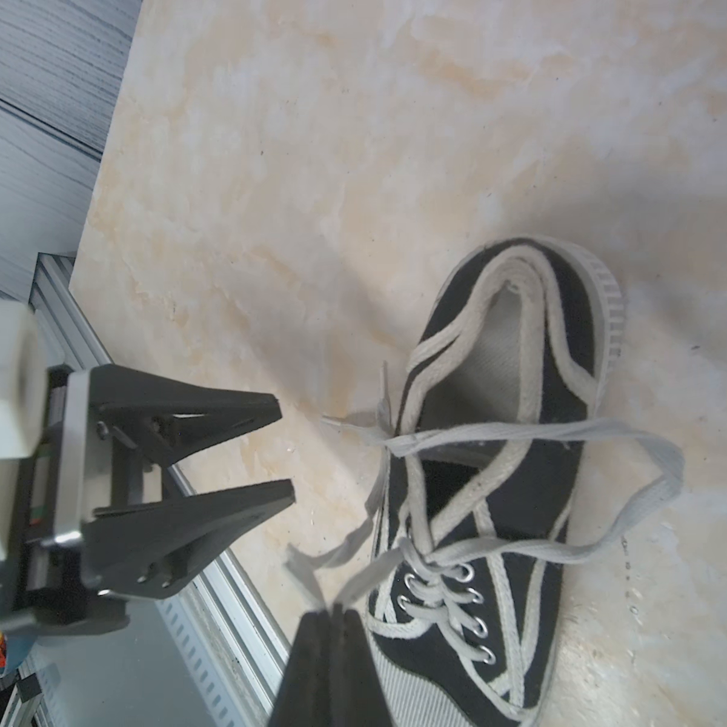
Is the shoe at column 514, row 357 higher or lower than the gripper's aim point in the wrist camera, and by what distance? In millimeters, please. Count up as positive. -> 35
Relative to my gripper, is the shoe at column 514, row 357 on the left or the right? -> right
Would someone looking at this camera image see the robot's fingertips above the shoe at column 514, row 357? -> no
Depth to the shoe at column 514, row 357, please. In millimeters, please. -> 136
